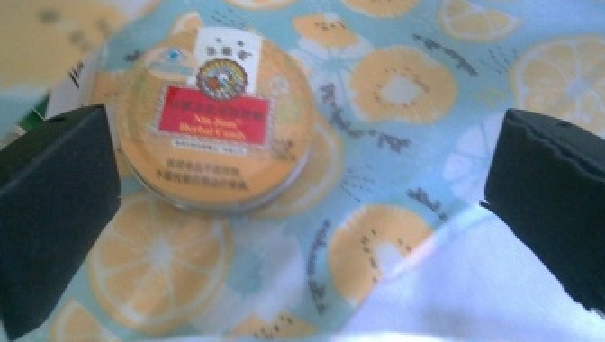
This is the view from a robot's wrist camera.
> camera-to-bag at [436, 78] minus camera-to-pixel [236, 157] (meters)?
The bag at [436, 78] is farther from the camera than pixel [236, 157] by 0.041 metres.
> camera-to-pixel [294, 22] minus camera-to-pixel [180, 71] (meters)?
Pixel [294, 22] is farther from the camera than pixel [180, 71] by 0.042 metres.
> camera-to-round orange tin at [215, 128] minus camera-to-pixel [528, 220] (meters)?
The round orange tin at [215, 128] is farther from the camera than pixel [528, 220] by 0.053 metres.
